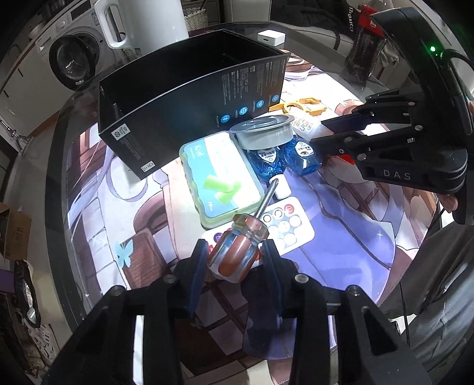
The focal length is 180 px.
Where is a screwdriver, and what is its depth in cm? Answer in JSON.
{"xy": [236, 251], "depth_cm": 10.4}
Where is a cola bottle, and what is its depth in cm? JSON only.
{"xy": [361, 67], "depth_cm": 21.3}
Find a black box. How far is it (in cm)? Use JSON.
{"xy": [190, 90], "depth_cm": 11.5}
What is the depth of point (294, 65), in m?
0.240
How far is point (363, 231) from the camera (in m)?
0.137
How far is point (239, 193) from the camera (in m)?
0.136
